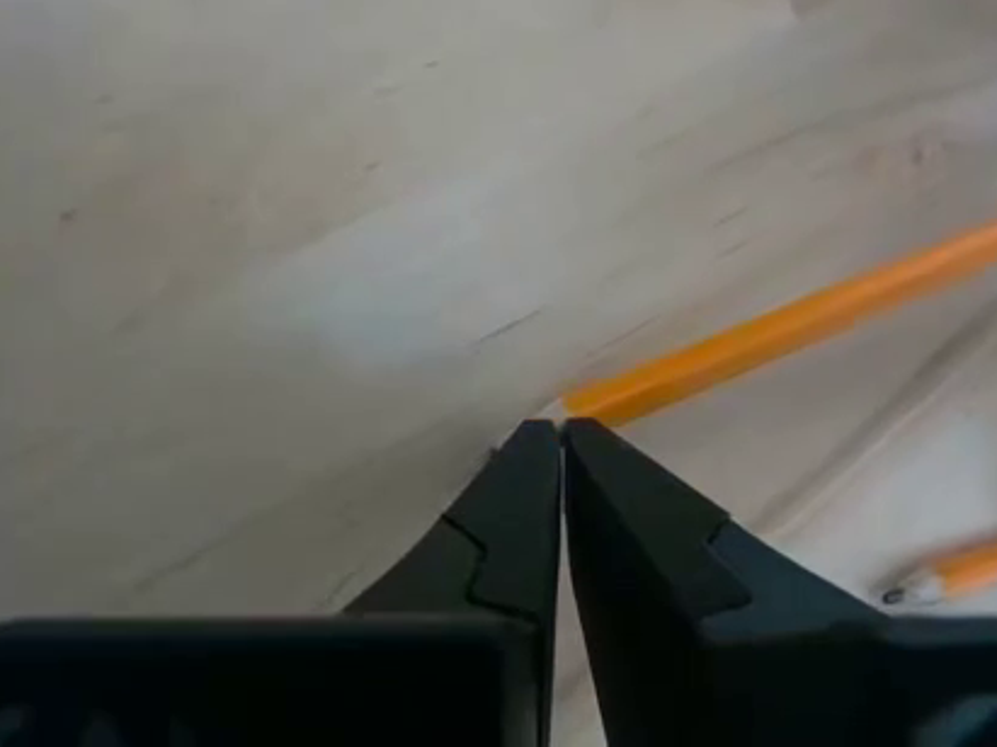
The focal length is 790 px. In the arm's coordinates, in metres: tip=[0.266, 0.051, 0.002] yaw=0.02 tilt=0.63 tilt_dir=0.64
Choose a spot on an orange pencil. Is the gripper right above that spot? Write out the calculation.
Orange pencil: pixel (590, 394)
Where the gripper would land: (545, 451)
Error right in the image ~ 0.007 m
Error up in the image ~ 0.008 m
Image right, in the arm's axes = (cos(yaw), sin(yaw)) = (cos(0.02), sin(0.02)) = (1.000, 0.020)
Image up, in the arm's axes = (-sin(yaw), cos(yaw)) = (-0.020, 1.000)
Move = error right * image right + error up * image up = 0.007 * (1.000, 0.020) + 0.008 * (-0.020, 1.000) = (0.007, 0.008) m
New position = tip + move = (0.266, 0.051) + (0.007, 0.008) = (0.273, 0.059) m
Length of the move = sqrt(0.007**2 + 0.008**2) = 0.011 m
Lined up (within 0.02 m)? 0.011 < 0.02, so yes
